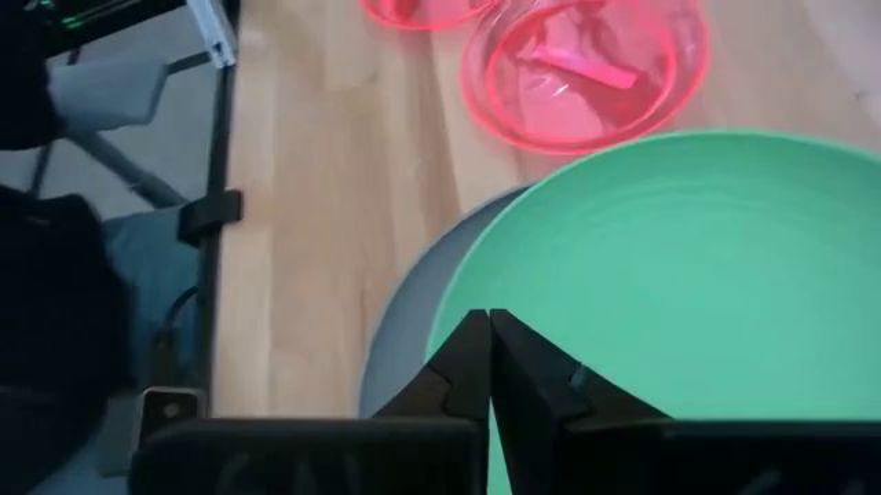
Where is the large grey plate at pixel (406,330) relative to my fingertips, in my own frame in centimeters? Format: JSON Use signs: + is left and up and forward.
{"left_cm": 3.1, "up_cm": -8.2, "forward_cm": 13.6}
